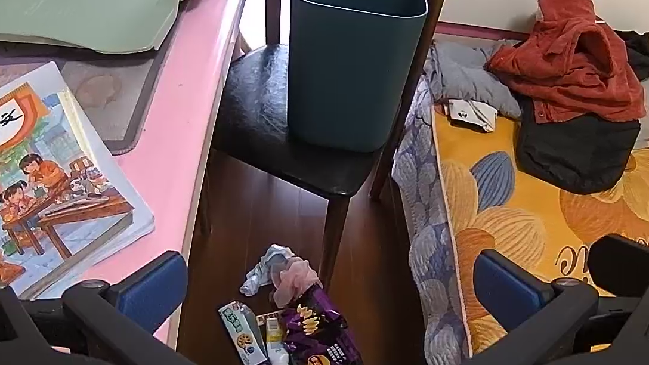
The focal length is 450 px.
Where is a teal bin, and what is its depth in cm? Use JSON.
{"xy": [357, 21], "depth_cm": 63.7}
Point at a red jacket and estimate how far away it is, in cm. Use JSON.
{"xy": [572, 67], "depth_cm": 88.7}
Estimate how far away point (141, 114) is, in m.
0.426
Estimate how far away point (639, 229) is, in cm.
82.3
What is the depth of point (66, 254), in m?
0.282
